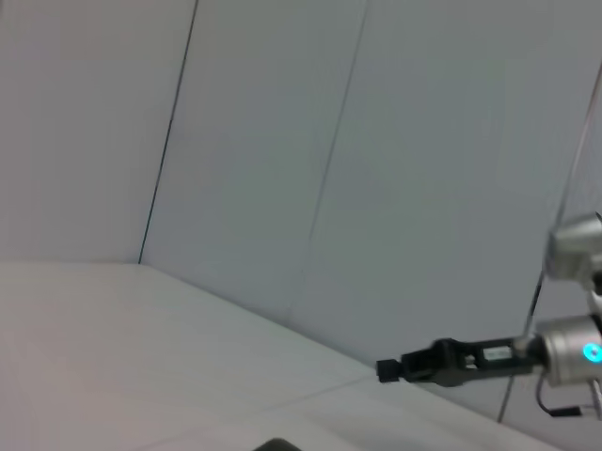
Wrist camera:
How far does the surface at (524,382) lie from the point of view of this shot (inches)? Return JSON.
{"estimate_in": 31.3}
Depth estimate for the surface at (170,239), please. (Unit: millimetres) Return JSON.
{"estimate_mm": 1175}
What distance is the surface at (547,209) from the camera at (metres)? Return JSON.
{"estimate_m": 0.798}
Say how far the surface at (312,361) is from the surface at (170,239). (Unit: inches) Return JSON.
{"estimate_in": 18.3}
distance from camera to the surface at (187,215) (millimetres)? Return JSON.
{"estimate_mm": 1155}
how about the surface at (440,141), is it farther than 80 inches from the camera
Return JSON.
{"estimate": false}
